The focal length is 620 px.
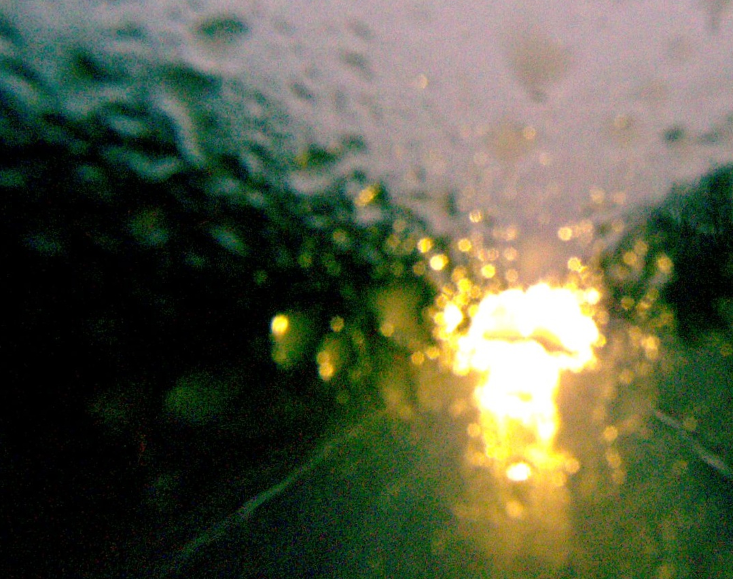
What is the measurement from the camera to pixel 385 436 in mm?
8006

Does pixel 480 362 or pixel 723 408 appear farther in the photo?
pixel 723 408

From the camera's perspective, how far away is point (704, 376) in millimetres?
11266

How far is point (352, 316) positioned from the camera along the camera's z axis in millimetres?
26861

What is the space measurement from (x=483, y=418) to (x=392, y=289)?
77.1 ft

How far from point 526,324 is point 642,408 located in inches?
584

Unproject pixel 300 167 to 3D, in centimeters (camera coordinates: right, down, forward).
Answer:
(-474, -963, 5273)

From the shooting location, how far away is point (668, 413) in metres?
8.05

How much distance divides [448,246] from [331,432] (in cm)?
5894

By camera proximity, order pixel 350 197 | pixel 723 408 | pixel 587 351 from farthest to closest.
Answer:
1. pixel 350 197
2. pixel 587 351
3. pixel 723 408

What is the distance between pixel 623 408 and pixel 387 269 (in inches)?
943

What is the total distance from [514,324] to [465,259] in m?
46.3

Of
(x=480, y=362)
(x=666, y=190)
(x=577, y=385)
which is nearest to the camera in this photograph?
(x=480, y=362)

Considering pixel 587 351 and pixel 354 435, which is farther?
pixel 587 351

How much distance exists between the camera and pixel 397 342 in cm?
3138

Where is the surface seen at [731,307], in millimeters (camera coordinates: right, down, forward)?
(18807, 931, 28774)

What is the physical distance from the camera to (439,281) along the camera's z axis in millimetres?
46166

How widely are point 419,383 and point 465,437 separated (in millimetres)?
5688

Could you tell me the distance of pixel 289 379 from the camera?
60.2ft

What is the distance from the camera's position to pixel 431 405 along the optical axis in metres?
9.92

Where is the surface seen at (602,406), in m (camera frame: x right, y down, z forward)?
(3.51, 1.77, 8.72)

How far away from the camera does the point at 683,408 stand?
8.27 meters
